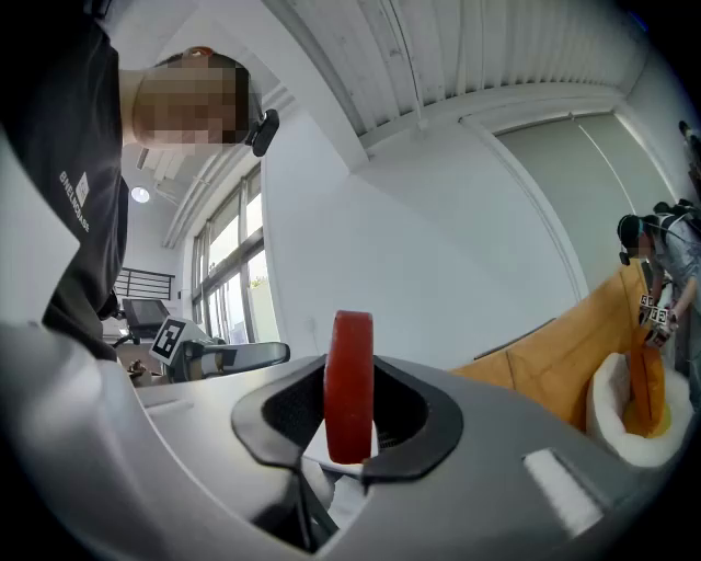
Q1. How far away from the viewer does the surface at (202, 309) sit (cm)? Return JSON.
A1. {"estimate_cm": 298.3}

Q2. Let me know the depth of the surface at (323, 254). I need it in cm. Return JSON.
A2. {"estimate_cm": 137.8}

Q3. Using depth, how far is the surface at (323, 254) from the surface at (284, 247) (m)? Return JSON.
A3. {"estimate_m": 0.521}

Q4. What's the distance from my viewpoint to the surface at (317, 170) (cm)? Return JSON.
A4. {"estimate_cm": 159.7}

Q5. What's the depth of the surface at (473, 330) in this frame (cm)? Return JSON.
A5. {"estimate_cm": 85.2}

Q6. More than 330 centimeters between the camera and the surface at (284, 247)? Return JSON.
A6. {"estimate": false}

